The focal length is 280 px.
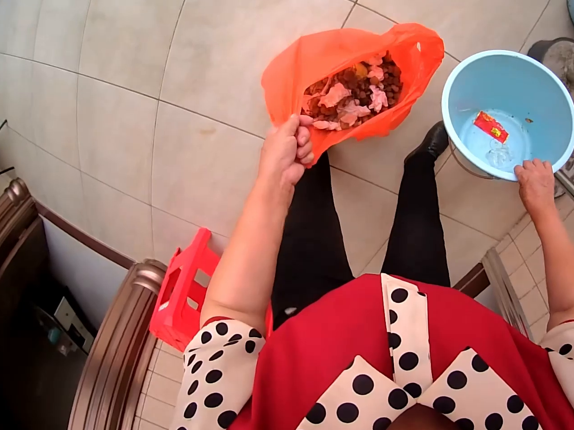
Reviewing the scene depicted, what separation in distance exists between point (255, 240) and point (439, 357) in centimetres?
25.9

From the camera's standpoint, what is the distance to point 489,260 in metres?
1.24

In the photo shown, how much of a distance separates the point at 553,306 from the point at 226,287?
50.1cm

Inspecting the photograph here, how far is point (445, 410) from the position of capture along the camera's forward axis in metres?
0.14

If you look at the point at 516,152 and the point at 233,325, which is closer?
the point at 233,325

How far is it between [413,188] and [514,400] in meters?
0.80

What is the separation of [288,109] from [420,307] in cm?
35.3

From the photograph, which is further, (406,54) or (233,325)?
(406,54)

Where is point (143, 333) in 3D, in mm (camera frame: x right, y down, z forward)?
(-900, 689, 1404)

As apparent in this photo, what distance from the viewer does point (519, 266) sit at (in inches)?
40.23

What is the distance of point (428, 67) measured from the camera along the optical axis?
1.836 ft

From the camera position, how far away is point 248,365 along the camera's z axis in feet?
0.74

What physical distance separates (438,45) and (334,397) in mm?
706

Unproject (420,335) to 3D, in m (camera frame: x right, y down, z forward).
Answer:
(0.106, 0.103, 0.198)

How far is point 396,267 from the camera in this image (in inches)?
25.38

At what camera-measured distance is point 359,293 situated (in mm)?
317

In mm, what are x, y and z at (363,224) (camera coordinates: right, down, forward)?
(322, 40, 1150)

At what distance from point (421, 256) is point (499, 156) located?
392 millimetres

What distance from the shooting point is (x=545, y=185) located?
0.34 m

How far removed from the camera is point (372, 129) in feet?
2.02

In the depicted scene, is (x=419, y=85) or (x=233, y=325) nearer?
(x=233, y=325)
